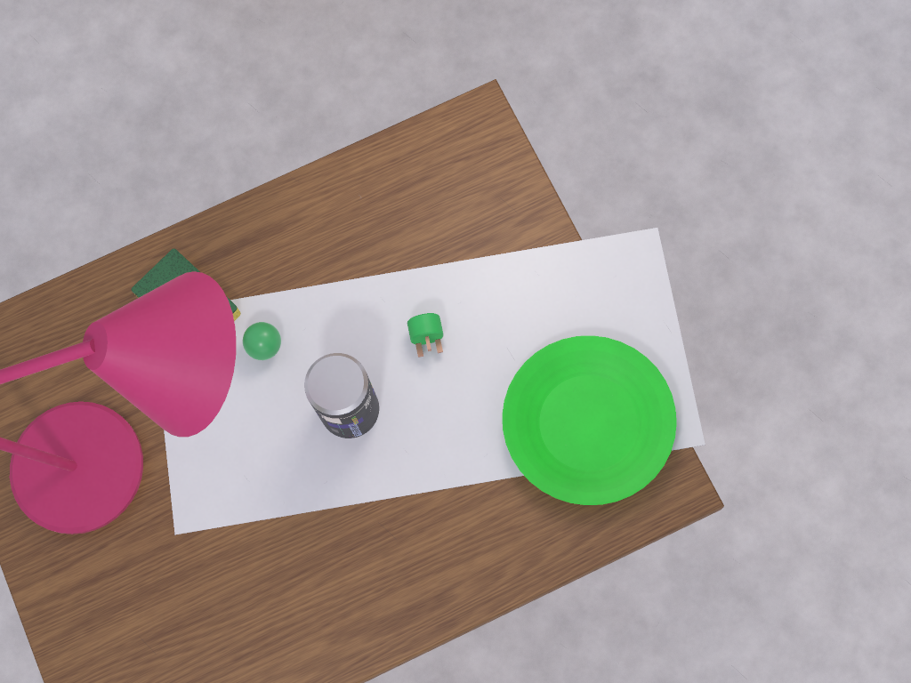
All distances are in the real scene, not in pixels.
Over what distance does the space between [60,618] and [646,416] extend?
2.192 feet

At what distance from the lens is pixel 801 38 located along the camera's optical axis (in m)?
2.312

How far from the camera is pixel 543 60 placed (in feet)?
7.625

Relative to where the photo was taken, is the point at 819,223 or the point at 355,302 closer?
the point at 355,302

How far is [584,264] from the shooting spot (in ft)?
5.114

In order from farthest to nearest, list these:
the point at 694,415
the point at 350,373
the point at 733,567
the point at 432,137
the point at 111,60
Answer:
the point at 111,60
the point at 733,567
the point at 432,137
the point at 694,415
the point at 350,373

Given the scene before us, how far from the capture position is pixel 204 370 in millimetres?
1139

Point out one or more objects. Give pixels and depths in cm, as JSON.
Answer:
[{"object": "ball", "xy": [262, 341], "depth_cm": 150.8}, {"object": "plug", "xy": [425, 332], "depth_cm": 150.3}]

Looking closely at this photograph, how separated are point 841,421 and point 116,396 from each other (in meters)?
1.141

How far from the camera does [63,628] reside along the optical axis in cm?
147.4

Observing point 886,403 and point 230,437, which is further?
point 886,403

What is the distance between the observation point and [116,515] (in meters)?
1.492

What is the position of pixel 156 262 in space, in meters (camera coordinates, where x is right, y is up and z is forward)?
(-0.345, 0.091, 1.585)

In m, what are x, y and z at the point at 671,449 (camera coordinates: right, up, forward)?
(0.231, -0.116, 1.473)

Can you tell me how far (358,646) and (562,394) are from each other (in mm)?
350

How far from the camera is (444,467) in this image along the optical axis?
1.502m

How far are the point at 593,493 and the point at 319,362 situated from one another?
1.065ft

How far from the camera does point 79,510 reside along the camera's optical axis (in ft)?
4.891
